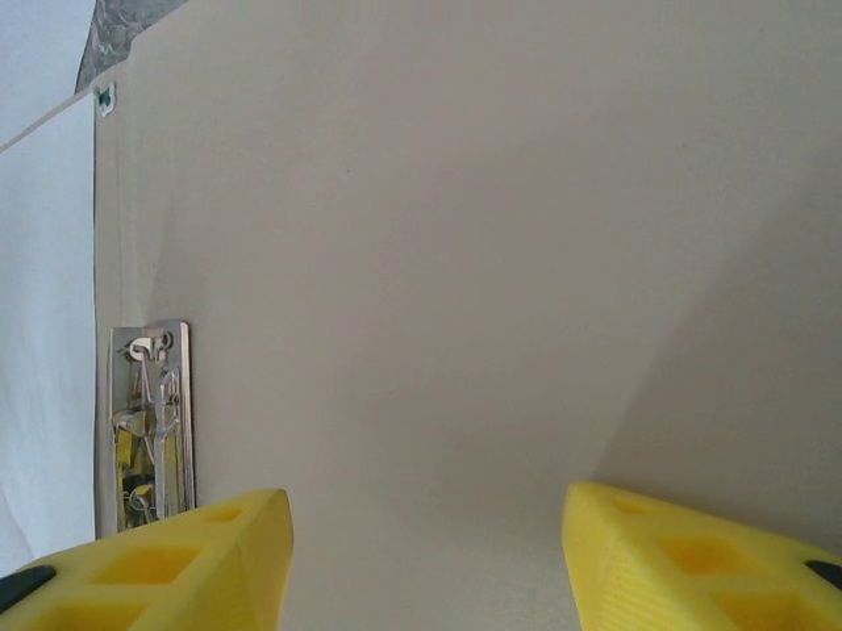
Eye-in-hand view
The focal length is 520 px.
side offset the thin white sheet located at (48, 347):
18.3 centimetres left
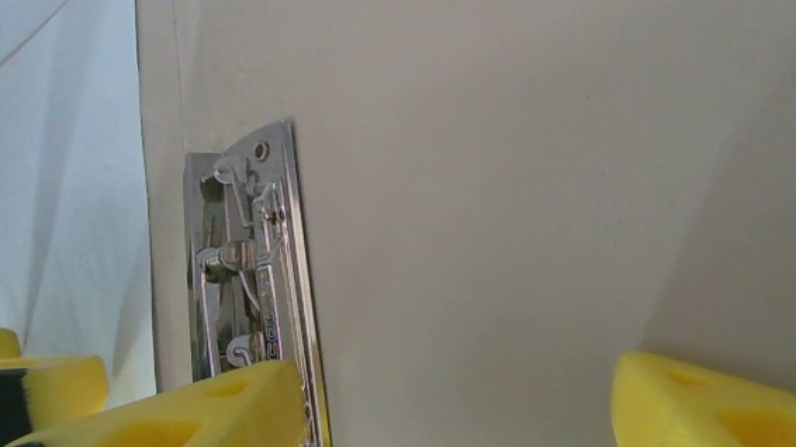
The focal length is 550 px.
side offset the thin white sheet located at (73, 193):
15.4 centimetres left
